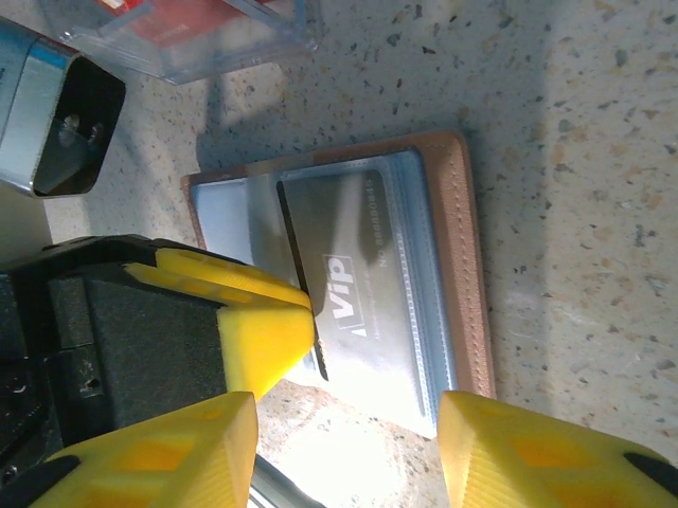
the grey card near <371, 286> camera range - 13.7 centimetres
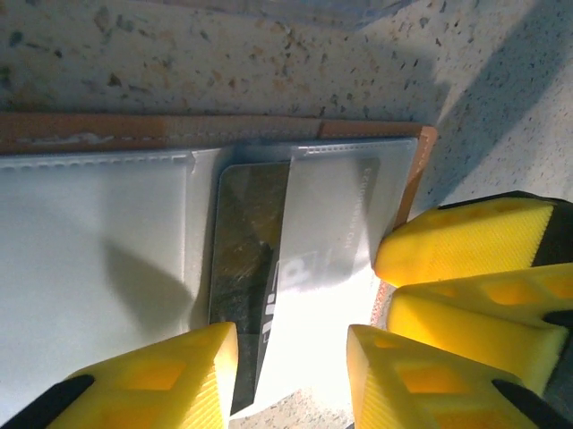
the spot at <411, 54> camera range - 10.9 centimetres
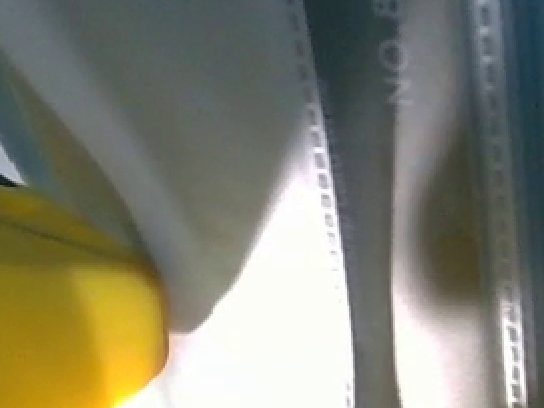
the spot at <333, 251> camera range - 8.7 centimetres
